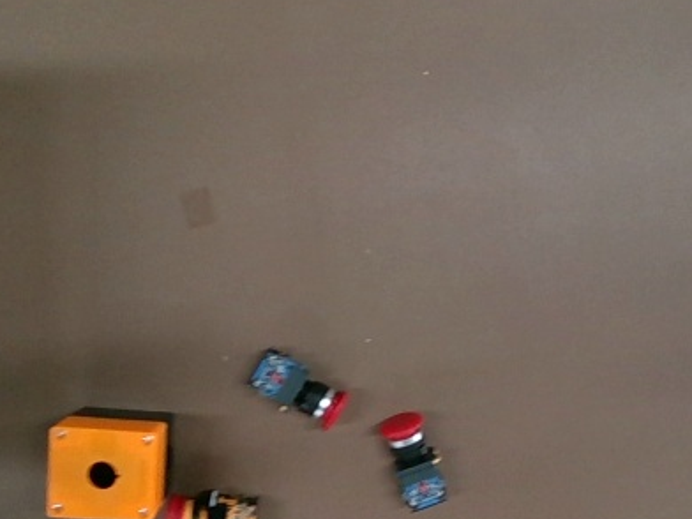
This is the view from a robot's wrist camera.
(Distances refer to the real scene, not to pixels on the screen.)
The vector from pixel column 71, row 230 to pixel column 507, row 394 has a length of 387 mm.
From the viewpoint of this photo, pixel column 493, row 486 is 586 mm away.
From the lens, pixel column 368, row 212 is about 574 mm away.
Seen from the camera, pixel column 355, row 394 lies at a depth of 578 mm.
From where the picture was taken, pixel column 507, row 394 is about 583 mm away.
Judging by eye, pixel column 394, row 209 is 575 mm from the camera.
